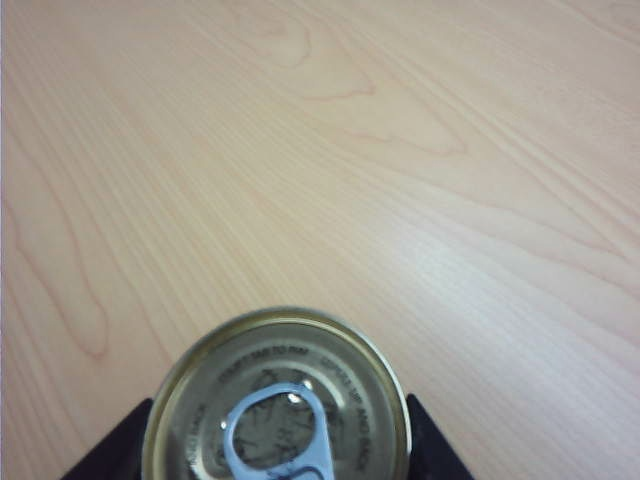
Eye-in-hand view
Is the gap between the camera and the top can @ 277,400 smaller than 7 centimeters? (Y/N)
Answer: N.
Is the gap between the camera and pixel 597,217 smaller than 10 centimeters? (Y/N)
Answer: N.
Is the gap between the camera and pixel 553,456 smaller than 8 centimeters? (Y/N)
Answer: N.
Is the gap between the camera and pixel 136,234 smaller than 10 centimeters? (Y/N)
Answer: N.
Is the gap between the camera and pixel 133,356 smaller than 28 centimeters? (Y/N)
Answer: Y.
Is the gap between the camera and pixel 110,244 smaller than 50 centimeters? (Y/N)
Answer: Y.
